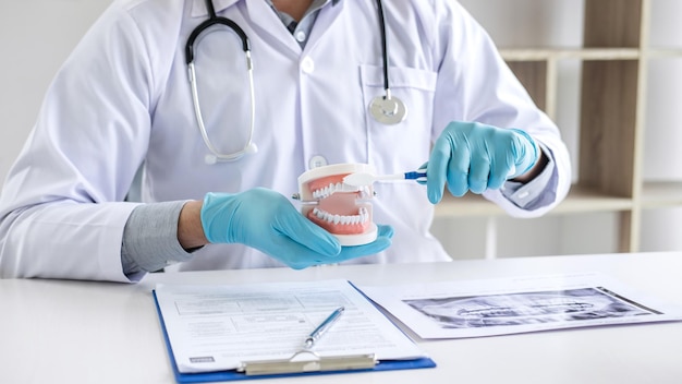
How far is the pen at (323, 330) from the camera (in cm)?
94.8
